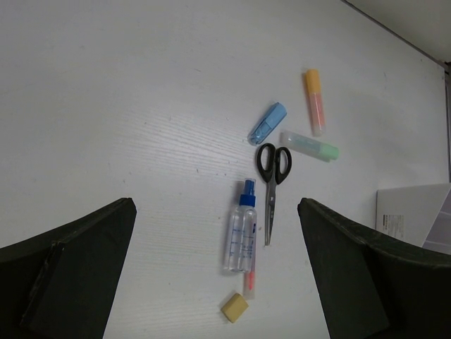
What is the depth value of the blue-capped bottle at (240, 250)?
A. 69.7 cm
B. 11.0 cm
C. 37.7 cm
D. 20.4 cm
C
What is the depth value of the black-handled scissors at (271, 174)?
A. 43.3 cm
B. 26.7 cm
A
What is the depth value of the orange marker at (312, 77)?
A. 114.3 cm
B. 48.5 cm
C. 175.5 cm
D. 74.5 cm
B
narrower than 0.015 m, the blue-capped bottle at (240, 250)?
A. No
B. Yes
A
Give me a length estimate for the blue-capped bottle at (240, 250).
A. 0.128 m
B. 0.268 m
A
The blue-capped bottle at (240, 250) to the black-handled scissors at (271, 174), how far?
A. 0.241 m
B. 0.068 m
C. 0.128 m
C
